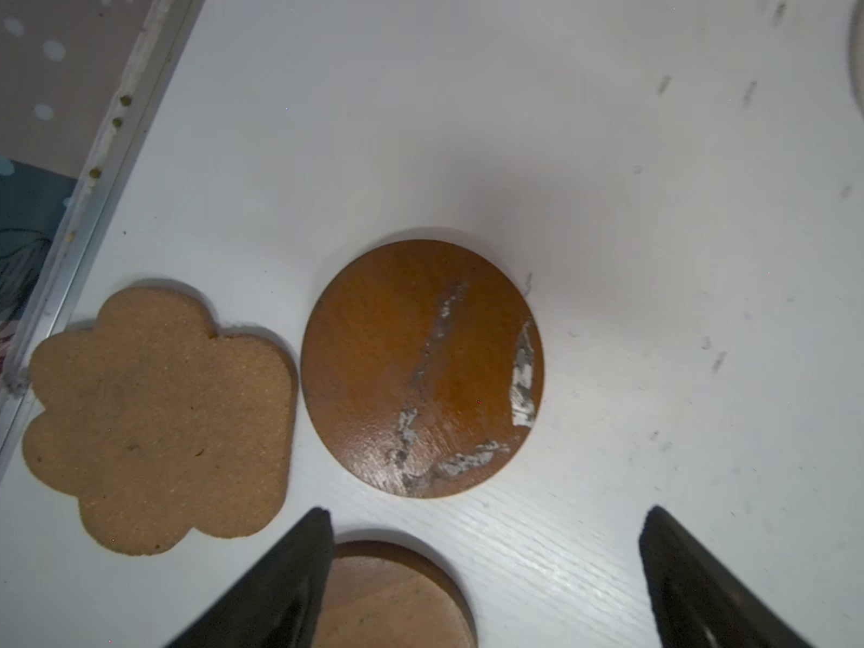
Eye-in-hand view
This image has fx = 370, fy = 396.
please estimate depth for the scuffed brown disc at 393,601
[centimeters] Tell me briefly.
About 16.9 centimeters from the camera.

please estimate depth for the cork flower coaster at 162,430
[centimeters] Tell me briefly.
About 16.8 centimeters from the camera.

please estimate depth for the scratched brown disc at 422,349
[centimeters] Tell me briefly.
About 16.3 centimeters from the camera.

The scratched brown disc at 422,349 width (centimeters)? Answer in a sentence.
I'd estimate 10.8 centimeters.

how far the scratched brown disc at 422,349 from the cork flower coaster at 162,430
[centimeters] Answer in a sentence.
That's roughly 12.6 centimeters.

